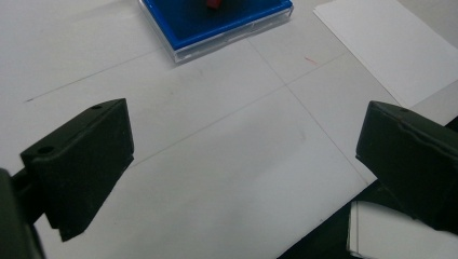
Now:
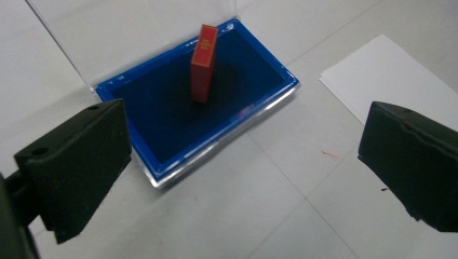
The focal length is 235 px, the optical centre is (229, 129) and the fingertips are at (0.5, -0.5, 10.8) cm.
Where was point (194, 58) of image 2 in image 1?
out of view
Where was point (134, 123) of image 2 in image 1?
[163, 15]
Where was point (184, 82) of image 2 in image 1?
out of view
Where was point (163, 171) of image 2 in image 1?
[180, 44]
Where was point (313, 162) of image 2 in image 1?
[296, 63]
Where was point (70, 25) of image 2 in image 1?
out of view
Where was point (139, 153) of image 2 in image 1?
[165, 32]
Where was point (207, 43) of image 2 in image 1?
out of view
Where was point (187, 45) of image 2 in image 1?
out of view
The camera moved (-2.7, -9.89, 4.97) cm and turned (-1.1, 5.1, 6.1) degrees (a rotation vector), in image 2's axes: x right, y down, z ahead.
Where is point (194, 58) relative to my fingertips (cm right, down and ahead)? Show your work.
Same point in image 1: out of view, so can't triangulate
Estimated depth ~ 13.7 cm
Right of the camera = (x - centre x) * depth / focal length = (194 - 229) * 13.7 / 235 = -2.0 cm
Down from the camera = (y - centre y) * depth / focal length = (58 - 129) * 13.7 / 235 = -4.1 cm
From the fingertips = (right, down, depth) - fingertips = (-2.0, -4.1, 13.7) - (0.5, -0.5, 10.8) = (-2.5, -3.6, 2.9) cm
Would closing now pinch that exact spot? no
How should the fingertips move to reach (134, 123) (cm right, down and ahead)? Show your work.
Same point in image 1: (163, 15)
Lens distortion: small
Corrected for the turn = (163, 15) rotated by (1.1, -5.1, -6.1) degrees = (126, 15)
Parallax in y = 15 - 123 = -108 px
Pixels from centre = 15 - 129 = -114 px
Depth = (focal length * move down - pixels from centre * move ahead) / parallax = (235 * (-9.89) - (-114) * 4.97) / (-108) = (-2324.15 - (-566.58)) / (-108) = -1757.57 / (-108) = 16.3 cm
Right of the camera = (x - centre x) * depth / focal length = (134 - 229) * 16.3 / 235 = -6.6 cm
Down from the camera = (y - centre y) * depth / focal length = (123 - 129) * 16.3 / 235 = -0.4 cm
From the fingertips = (right, down, depth) - fingertips = (-6.6, -0.4, 16.3) - (0.5, -0.5, 10.8) = (-7.1, 0.1, 5.5) cm
Would closing now pinch that exact spot? no
